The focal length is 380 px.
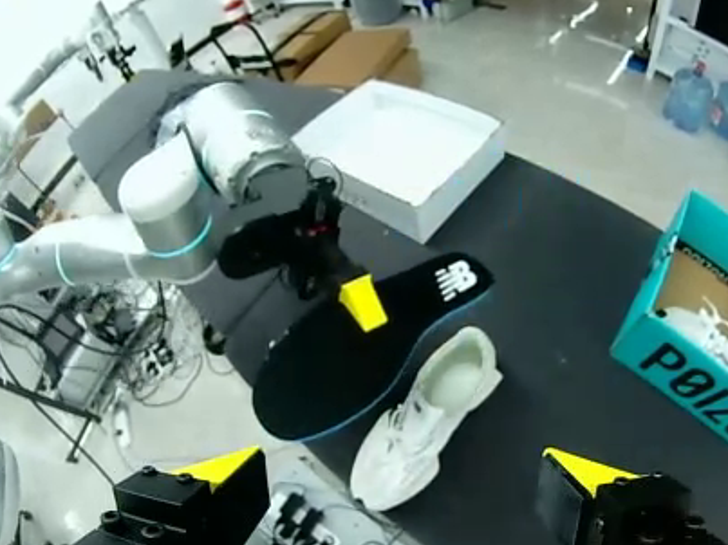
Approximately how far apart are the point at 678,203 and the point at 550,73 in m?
1.301

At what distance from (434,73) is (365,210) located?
7.012 ft

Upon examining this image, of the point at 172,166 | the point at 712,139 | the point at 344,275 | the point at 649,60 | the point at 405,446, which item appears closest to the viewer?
the point at 344,275

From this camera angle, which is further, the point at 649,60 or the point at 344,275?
the point at 649,60

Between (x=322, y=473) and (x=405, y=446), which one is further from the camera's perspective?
(x=322, y=473)

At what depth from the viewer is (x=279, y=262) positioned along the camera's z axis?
34.6cm

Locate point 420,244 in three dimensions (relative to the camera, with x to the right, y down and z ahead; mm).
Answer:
(102, -53, 702)

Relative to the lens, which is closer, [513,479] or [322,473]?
[513,479]

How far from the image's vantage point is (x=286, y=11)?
4.232 m

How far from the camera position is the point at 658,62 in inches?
73.72

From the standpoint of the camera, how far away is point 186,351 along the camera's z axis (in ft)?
5.452

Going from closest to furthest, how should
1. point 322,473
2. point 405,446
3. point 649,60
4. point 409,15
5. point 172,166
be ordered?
point 172,166 < point 405,446 < point 322,473 < point 649,60 < point 409,15

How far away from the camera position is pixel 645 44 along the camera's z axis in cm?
214.4

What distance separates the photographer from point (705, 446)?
37.6 cm

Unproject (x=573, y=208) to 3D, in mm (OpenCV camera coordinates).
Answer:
(403, -137, 663)

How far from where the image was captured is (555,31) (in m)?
2.505

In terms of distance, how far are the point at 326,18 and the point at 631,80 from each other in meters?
2.292

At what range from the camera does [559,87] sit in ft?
6.761

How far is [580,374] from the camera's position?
19.93 inches

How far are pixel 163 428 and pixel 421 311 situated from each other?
1669mm

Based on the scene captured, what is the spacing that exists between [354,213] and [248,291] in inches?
10.48

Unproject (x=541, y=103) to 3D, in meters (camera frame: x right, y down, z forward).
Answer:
(1.034, -1.068, 1.999)

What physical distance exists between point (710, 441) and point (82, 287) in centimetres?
284.4
